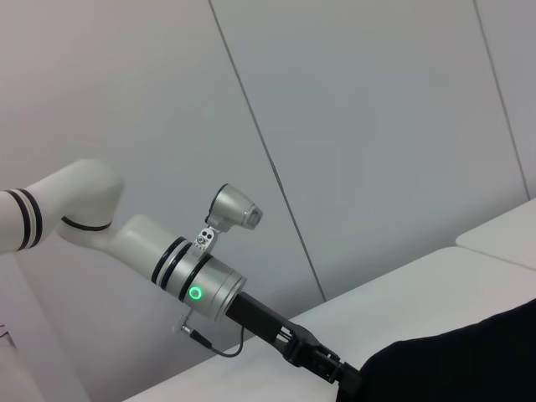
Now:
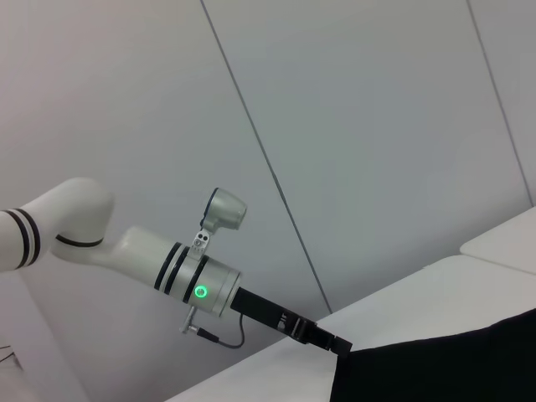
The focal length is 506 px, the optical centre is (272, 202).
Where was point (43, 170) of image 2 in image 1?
[43, 154]
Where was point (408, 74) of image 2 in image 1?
[409, 66]
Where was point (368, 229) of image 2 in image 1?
[365, 221]
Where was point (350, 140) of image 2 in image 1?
[349, 131]
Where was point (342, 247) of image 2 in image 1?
[338, 237]
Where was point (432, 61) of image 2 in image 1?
[434, 53]
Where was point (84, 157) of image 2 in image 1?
[83, 143]
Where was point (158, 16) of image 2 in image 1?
[160, 2]
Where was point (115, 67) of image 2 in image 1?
[115, 52]
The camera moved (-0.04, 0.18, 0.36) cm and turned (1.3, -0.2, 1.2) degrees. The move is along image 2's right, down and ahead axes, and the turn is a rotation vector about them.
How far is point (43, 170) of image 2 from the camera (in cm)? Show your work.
Same point in image 1: (43, 154)
Lens distortion: small
Without the rotation = (43, 154) rotated by (-1.3, 0.2, -1.2) degrees = (45, 170)
Shift in x = 45 - 43 = 2 px, too small to triangulate
Depth ≈ 71.8 cm
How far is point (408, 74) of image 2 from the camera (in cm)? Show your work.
Same point in image 1: (409, 66)
Lens distortion: small
Without the rotation = (409, 66) rotated by (-1.3, 0.2, -1.2) degrees = (407, 75)
Shift in x = 407 - 408 = -1 px, too small to triangulate
Depth ≈ 81.2 cm
